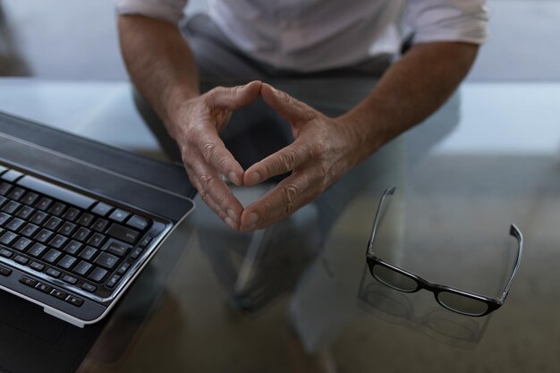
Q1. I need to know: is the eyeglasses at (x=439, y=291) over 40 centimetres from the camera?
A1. Yes.

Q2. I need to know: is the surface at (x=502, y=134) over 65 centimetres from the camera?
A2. Yes.

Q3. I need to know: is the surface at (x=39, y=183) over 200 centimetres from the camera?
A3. No.

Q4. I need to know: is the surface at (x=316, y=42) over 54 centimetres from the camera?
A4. Yes.

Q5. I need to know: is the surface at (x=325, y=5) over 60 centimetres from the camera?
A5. Yes.

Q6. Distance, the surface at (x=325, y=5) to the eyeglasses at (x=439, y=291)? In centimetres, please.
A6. 42.6

